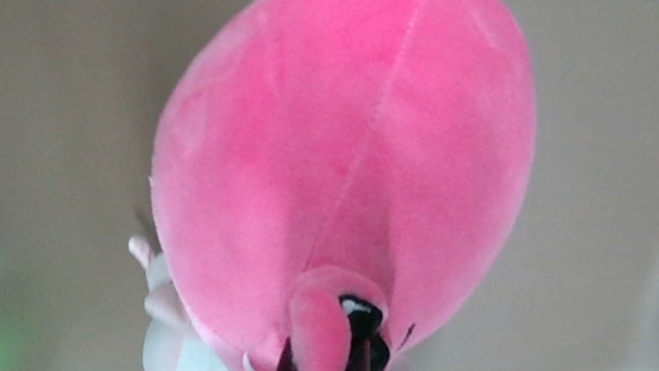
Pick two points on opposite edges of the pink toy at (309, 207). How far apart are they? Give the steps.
Actual size: about 12.1 cm
Edges: (162, 117), (463, 302)
Size in pixels = sqrt((463 - 162)^2 + (302 - 117)^2) = 353 px
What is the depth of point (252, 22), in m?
0.200
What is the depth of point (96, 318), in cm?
70.6
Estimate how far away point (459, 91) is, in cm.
18.0
